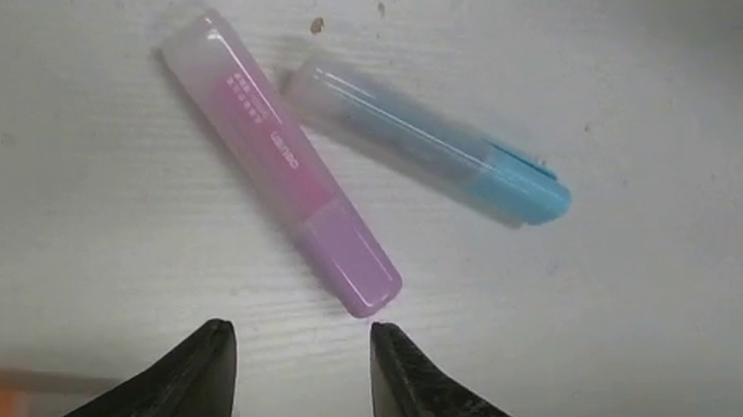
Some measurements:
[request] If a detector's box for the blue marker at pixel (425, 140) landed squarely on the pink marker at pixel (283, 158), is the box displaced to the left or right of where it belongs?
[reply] left
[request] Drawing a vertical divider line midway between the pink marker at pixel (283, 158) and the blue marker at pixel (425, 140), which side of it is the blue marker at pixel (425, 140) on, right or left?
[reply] right
